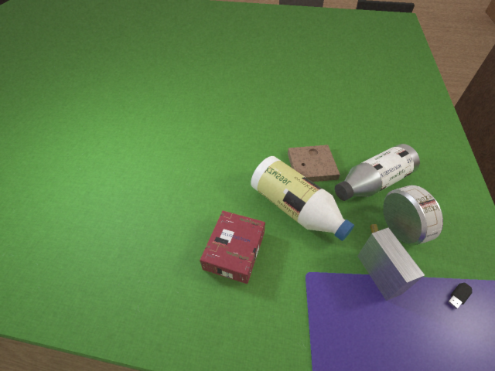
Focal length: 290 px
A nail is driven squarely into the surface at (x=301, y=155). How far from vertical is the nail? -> 0 degrees
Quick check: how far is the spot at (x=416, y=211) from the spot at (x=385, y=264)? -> 8.8 cm
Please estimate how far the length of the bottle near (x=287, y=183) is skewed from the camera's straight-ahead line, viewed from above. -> 44 degrees
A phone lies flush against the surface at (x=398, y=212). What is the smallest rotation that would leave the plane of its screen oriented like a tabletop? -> 90 degrees
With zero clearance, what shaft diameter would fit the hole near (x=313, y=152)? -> 1.8 cm
